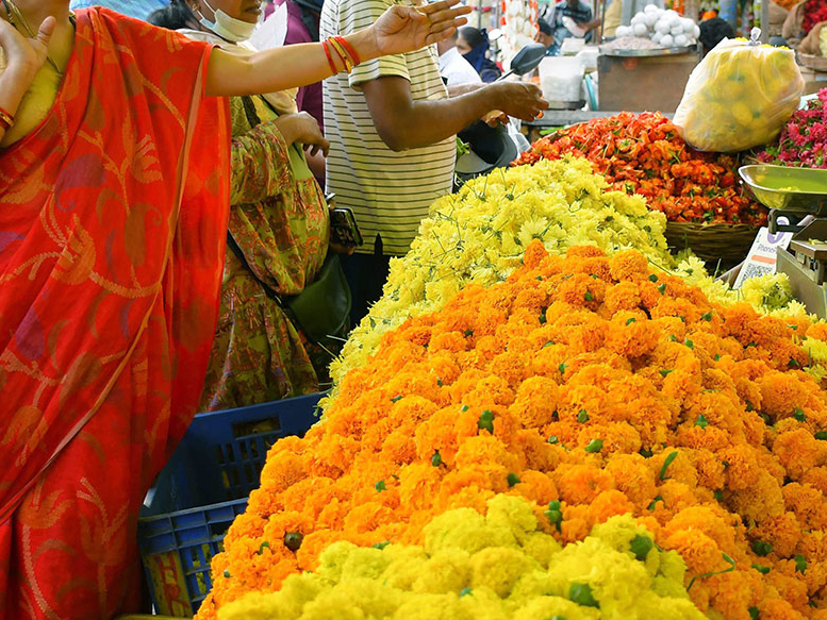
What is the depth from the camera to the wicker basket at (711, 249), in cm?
374.0
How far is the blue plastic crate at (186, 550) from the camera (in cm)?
204.5
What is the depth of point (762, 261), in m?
2.898
